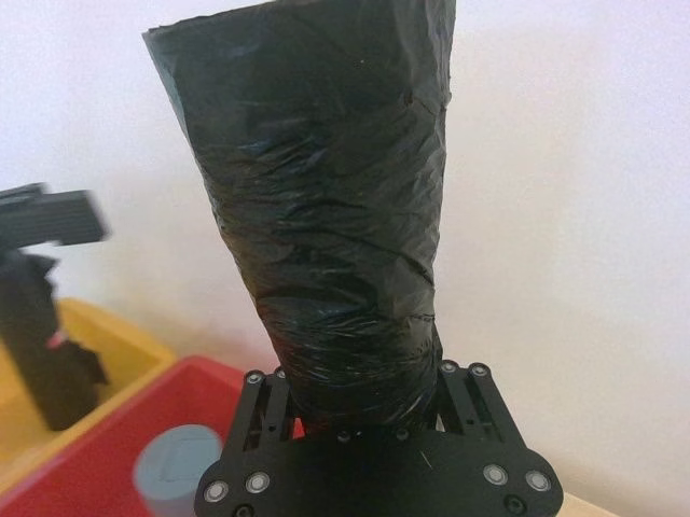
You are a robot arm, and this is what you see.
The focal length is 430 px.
Estimate depth: point (535, 350). Answer in centimetres. Format: JSON -> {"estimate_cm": 21.4}
What's the distance to point (226, 276) from the camera position in centimetres? Format: JSON -> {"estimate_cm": 33.5}
Checking: how far is point (429, 453) from my camera right now in centimetres? Format: JSON -> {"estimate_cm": 10.8}
Which is closest to the camera between point (671, 260) and point (177, 307)? Format: JSON -> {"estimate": "point (671, 260)"}
I'd like the distance from the camera to point (643, 201). Answer in centimetres. Format: JSON -> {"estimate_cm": 16.5}
please estimate depth for point (122, 353)
Answer in centimetres. Format: JSON -> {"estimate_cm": 38.4}
What's the distance between point (429, 453) and point (671, 260) in centimetres? Format: JSON -> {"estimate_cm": 13.5}
